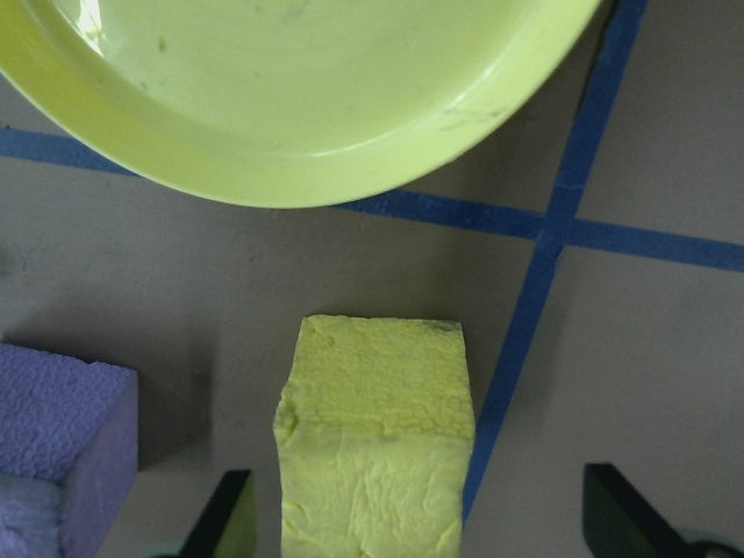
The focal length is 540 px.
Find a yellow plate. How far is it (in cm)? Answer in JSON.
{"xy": [267, 104], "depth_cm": 16.7}
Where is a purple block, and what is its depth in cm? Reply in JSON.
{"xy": [68, 409], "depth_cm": 19.7}
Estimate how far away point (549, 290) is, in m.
0.196
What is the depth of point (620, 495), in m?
0.126
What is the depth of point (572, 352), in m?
0.208
